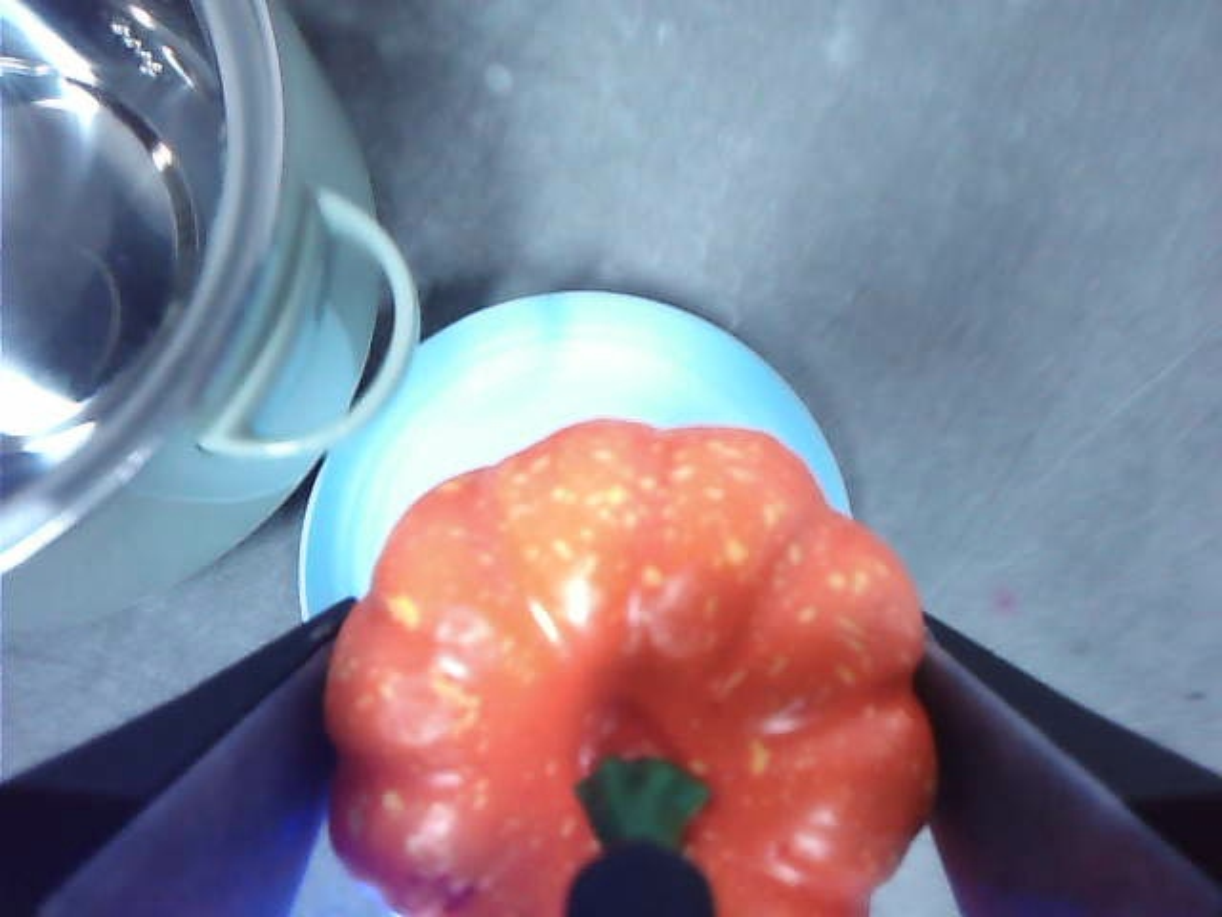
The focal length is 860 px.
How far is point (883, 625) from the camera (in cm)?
9.9
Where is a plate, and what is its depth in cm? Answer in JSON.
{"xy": [552, 375], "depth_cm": 33.7}
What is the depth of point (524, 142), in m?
0.350
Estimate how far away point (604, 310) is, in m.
0.324
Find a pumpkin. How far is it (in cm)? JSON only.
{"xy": [631, 658], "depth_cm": 9.2}
